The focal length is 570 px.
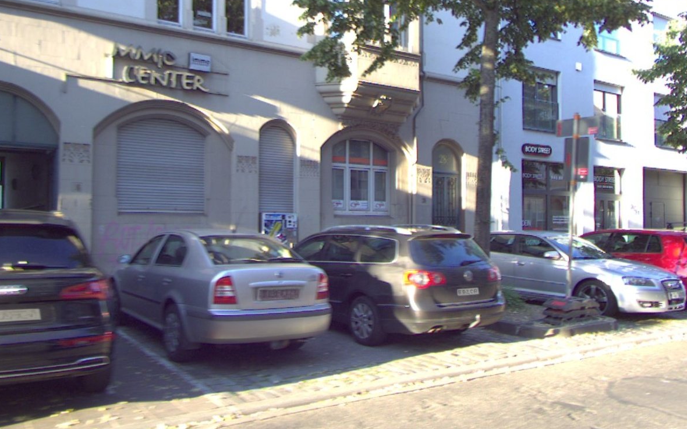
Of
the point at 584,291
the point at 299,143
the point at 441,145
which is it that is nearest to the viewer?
the point at 584,291

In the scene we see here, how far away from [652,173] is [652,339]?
18.1 metres

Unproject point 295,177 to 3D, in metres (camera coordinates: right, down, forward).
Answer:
(-1.18, -0.87, 13.74)

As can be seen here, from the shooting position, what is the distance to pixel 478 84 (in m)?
10.2

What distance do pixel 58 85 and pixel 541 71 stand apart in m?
9.11

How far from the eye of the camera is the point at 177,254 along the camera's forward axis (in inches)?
275

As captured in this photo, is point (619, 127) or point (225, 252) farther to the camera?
point (619, 127)

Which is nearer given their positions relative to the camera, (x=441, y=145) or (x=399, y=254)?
(x=399, y=254)

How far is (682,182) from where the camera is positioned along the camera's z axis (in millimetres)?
25465

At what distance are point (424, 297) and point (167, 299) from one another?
2.99 m

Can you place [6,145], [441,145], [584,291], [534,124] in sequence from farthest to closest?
1. [534,124]
2. [441,145]
3. [6,145]
4. [584,291]

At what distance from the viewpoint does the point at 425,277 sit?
6881mm

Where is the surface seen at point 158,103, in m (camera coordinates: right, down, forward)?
(-3.96, -2.26, 11.82)

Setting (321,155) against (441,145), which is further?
(441,145)

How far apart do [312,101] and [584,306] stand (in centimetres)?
770

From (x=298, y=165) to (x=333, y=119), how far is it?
1563 mm

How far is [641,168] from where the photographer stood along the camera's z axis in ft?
78.4

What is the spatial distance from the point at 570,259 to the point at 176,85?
830 centimetres

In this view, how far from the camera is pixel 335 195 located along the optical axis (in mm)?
15050

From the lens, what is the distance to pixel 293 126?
1365 cm

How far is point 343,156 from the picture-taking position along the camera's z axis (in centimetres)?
1510

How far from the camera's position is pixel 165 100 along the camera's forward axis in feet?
38.9

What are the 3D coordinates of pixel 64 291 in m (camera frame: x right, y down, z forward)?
(-2.25, 0.60, 4.41)
